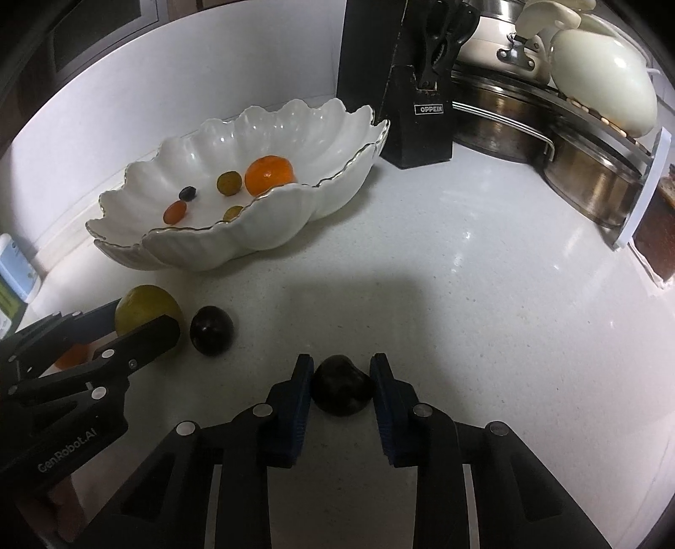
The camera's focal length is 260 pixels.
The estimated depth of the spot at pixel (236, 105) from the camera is 27.7 cm.
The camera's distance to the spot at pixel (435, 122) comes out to 22.9 cm.
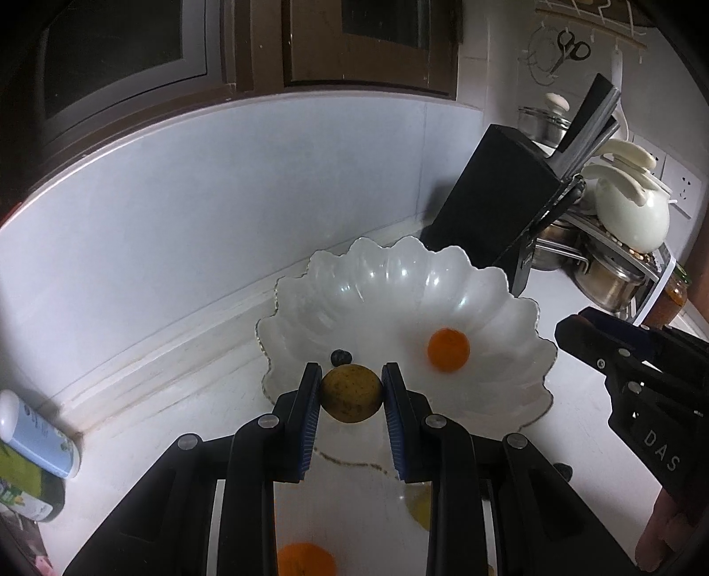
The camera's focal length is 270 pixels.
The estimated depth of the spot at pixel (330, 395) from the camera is 10.5 cm.
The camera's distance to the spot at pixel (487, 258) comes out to 32.1 cm.
